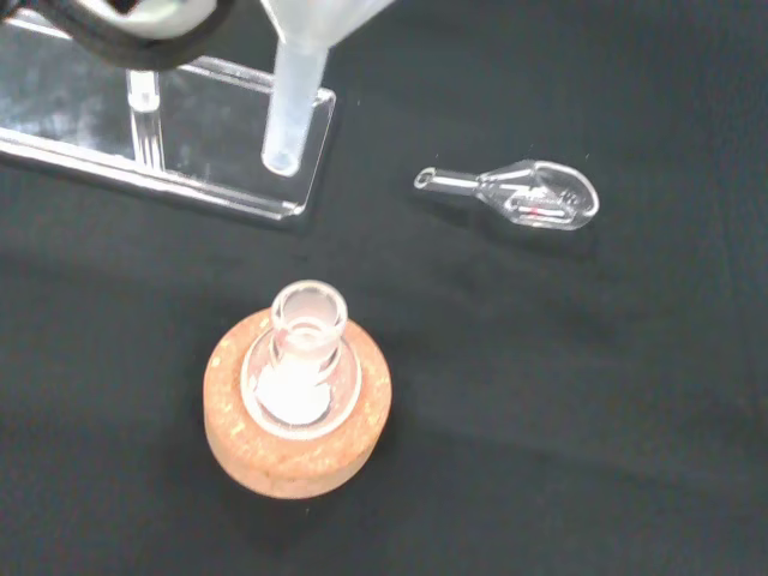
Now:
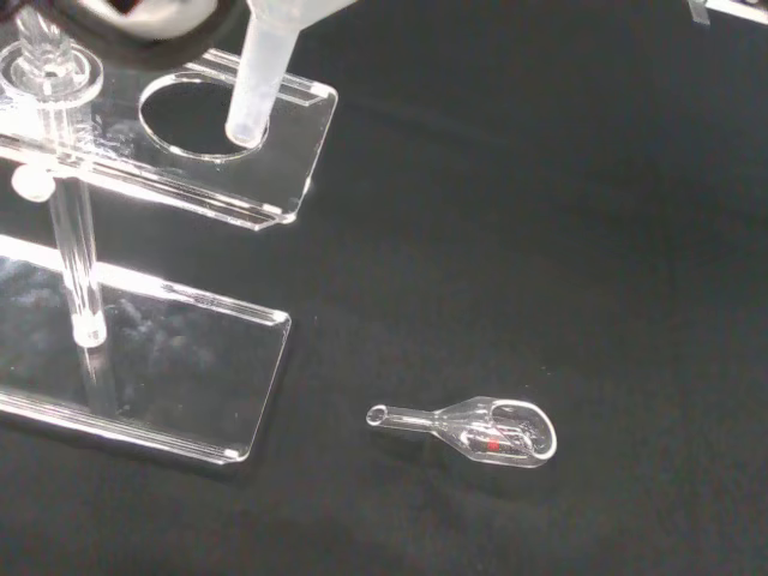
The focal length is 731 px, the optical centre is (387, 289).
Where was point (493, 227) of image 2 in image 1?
[531, 23]
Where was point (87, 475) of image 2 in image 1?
[153, 221]
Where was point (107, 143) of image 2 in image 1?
out of view
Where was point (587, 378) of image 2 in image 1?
[625, 159]
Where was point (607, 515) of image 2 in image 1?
[646, 273]
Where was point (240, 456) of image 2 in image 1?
[298, 208]
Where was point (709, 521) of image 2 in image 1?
[744, 282]
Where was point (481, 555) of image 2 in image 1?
[527, 300]
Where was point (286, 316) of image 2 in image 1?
[330, 95]
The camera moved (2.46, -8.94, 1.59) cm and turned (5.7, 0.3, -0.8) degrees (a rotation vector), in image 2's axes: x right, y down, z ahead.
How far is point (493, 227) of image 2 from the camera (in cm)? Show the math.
Same point in image 1: (531, 23)
Lens distortion: small
Corrected for the turn = (531, 23) rotated by (-5.7, -0.3, 0.8) degrees = (526, 105)
Disparity in y = 105 − 227 = -122 px
Pixels from centre = 105 − 289 = -184 px
Depth = (focal length × move down − pixels from centre × move ahead) ÷ disparity = (731 × (-8.94) − (-184) × 1.59) ÷ (-122) = (-6535.14 − (-292.56)) ÷ (-122) = -6242.58 ÷ (-122) = 51.2 cm
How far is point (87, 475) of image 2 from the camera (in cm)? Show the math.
Same point in image 1: (153, 221)
Lens distortion: small
Corrected for the turn = (153, 221) rotated by (-5.7, -0.3, 0.8) degrees = (150, 291)
Disparity in y = 291 − 475 = -184 px
Pixels from centre = 291 − 289 = 2 px
Depth = (focal length × move down − pixels from centre × move ahead) ÷ disparity = (731 × (-8.94) − 2 × 1.59) ÷ (-184) = (-6535.14 − 3.18) ÷ (-184) = -6538.32 ÷ (-184) = 35.5 cm
